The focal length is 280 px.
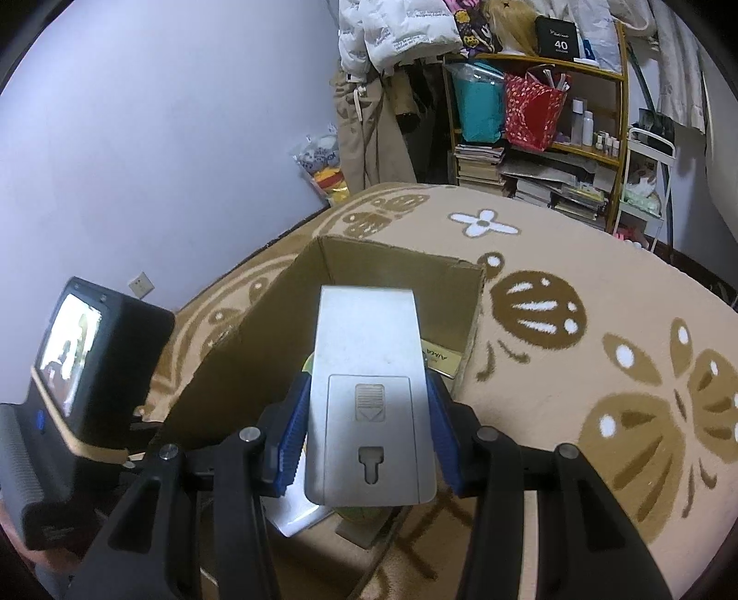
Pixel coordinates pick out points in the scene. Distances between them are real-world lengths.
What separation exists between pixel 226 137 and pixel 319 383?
1171 mm

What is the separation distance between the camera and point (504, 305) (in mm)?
280

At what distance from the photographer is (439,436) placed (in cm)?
9.0

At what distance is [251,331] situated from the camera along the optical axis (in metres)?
0.188

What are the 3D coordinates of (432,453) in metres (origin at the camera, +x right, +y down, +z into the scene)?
(0.026, 0.057, 0.099)

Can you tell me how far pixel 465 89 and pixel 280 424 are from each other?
107.5 centimetres

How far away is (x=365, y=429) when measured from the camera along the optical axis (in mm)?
102

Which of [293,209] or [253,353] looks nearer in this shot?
[253,353]

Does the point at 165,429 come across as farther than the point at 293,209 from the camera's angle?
No

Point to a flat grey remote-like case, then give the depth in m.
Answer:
[369, 393], 0.109 m

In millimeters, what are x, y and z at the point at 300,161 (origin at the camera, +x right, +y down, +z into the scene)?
(-281, -609, 1061)

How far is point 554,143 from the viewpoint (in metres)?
0.706

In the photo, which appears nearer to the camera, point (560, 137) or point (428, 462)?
point (428, 462)

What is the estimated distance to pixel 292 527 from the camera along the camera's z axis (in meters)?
0.137

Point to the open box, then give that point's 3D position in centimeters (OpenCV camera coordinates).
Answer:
(401, 259), at (2.6, -3.6, 21.1)

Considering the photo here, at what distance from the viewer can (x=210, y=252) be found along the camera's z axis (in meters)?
1.043

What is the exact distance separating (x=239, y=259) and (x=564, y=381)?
1.238 m

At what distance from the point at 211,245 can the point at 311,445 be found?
116.6 cm

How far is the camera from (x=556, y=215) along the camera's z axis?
389 millimetres
